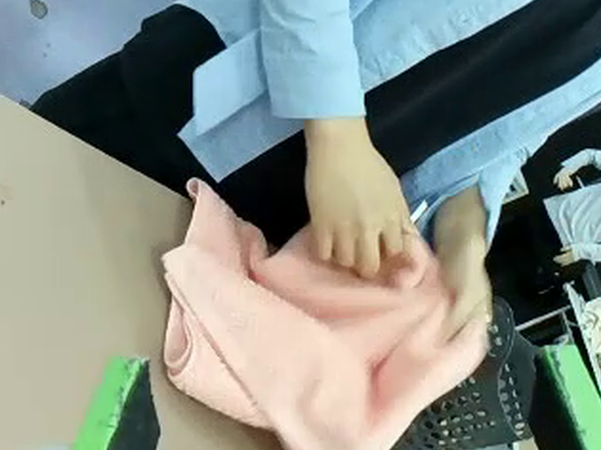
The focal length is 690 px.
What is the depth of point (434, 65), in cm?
73.6
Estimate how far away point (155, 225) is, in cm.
70.8
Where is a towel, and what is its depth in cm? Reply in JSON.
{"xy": [285, 357], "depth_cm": 68.2}
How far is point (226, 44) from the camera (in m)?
0.733
